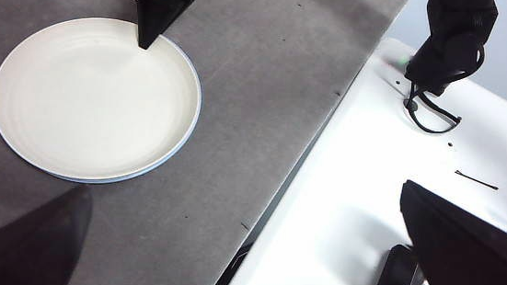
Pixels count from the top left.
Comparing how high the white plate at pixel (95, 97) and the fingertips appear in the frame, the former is higher.
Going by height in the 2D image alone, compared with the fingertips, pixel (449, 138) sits higher.
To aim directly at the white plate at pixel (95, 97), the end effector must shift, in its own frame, down.
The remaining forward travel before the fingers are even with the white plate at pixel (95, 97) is 33 cm.
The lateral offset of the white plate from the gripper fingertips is 17 cm left.
